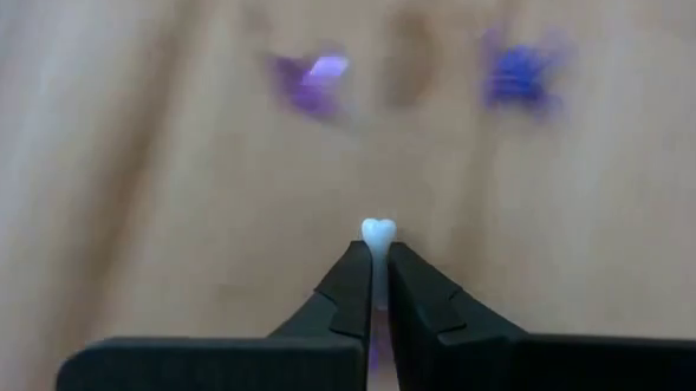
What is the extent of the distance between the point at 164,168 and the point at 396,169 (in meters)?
0.068

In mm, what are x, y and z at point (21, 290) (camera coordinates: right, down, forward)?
(-89, 26, 102)

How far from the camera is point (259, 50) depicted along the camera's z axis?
116 mm

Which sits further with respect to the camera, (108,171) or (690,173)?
(690,173)

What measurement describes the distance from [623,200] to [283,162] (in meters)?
0.111

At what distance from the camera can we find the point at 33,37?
0.109m

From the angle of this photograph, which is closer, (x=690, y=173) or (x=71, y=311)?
(x=71, y=311)

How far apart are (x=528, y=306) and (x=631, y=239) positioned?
42 millimetres

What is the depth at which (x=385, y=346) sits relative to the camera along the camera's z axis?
0.111 metres

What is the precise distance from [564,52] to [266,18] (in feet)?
0.323

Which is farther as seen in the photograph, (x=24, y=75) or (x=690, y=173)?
(x=690, y=173)

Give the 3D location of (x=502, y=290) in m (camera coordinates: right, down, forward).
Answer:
(0.048, 0.029, 0.118)

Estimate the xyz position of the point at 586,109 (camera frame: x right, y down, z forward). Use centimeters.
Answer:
(7.9, -2.9, 12.7)

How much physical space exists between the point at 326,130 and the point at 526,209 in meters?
0.067

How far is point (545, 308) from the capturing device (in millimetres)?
119

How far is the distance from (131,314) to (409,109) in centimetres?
10.1

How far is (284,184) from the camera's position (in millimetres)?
113

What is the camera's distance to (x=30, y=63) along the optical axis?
10.8 cm

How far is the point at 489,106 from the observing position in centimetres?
12.3

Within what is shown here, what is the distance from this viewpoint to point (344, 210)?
11.4 centimetres

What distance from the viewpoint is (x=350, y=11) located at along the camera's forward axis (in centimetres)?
12.1
